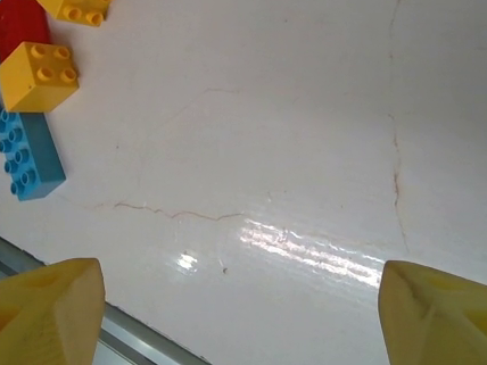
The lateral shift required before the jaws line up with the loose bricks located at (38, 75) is 12.5cm left.
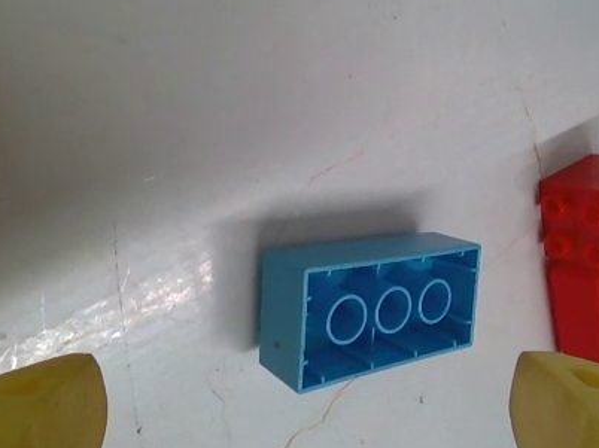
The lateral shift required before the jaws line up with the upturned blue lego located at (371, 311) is 1.8cm right.
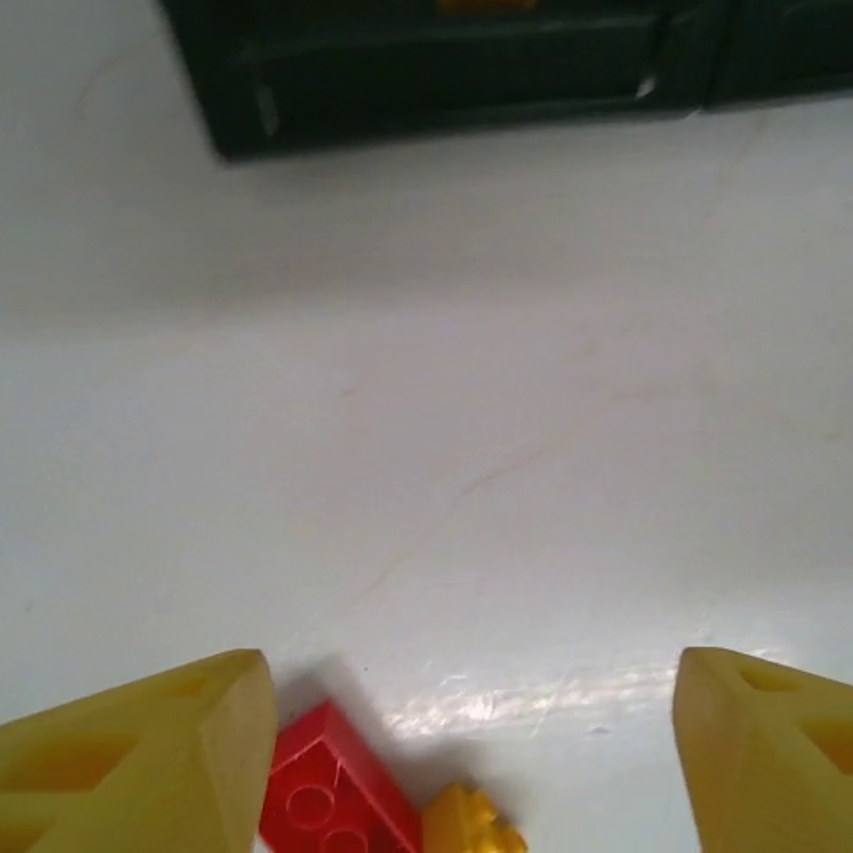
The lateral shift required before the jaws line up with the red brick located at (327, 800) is 3.8cm left.
